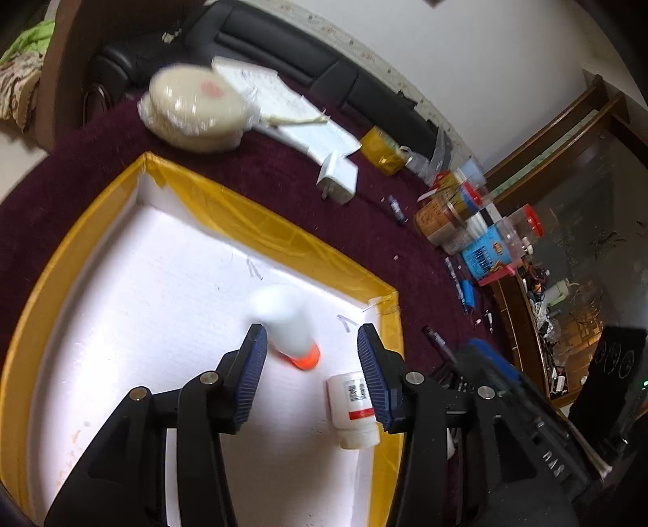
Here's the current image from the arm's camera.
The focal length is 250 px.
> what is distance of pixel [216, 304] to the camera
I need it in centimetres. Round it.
16 centimeters
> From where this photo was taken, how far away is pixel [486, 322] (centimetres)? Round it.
49 centimeters
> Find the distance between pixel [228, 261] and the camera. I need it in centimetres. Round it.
18 centimeters
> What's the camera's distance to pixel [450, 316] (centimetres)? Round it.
37 centimeters
